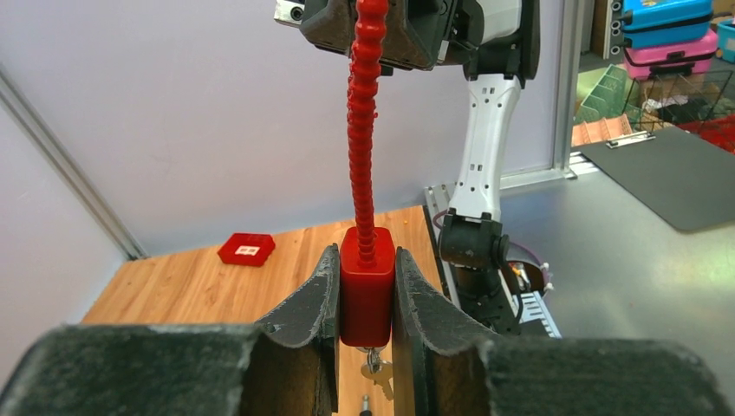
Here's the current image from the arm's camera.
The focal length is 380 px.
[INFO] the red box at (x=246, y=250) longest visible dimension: 11.4 cm
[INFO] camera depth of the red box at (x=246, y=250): 76.8 cm
